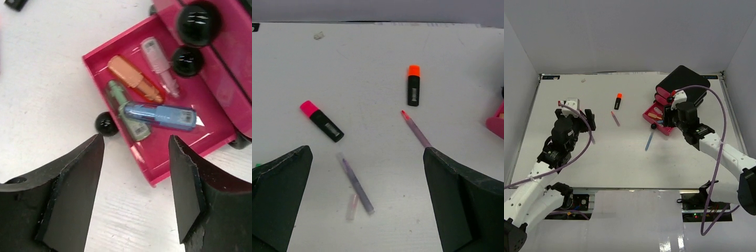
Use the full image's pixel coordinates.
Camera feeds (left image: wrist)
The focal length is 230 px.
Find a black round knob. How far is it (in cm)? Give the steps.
Location: (197, 22)
Edge pixels: (198, 1), (198, 46)
Size in pixels = 46 - 1 = 45 px
Real size ≈ 2.8 cm
Distance from the camera = focal length * real size / size in pixels = 230 * 2.8 / 45 = 14.3 cm
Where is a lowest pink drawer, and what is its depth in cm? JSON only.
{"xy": [127, 44], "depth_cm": 29.2}
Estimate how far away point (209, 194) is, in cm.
6.1
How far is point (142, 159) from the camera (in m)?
0.27
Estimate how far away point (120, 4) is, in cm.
32.9
